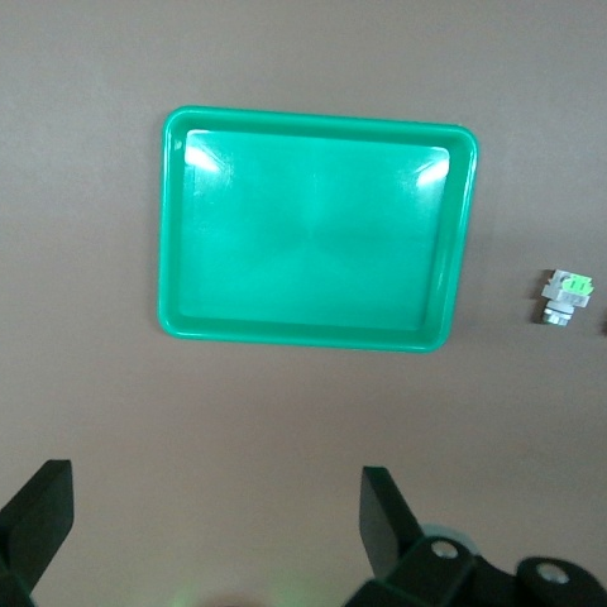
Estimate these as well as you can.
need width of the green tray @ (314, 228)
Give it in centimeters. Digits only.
34.0
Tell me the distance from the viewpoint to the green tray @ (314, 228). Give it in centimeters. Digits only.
55.9
